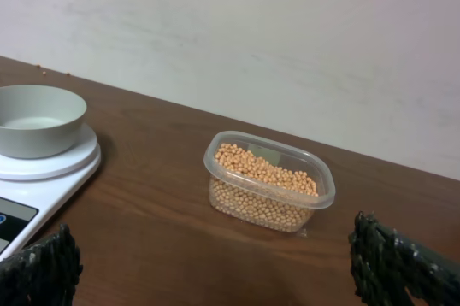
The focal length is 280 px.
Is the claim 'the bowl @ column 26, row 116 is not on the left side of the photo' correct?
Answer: No
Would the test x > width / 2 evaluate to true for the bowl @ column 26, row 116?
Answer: No
